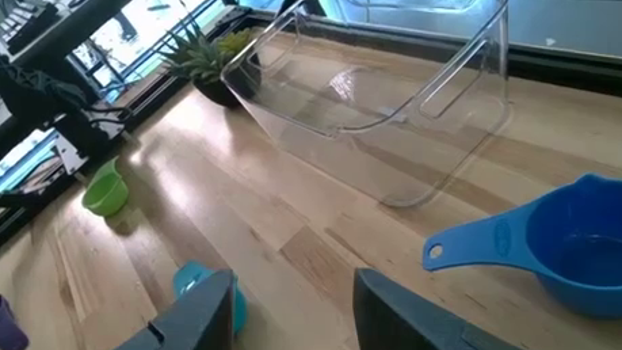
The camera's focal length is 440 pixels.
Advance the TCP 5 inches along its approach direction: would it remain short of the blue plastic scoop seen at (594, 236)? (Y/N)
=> Y
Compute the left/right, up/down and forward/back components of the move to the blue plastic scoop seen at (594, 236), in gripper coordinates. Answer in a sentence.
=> Go 8.1 inches right, 2.3 inches down and 6.4 inches forward.
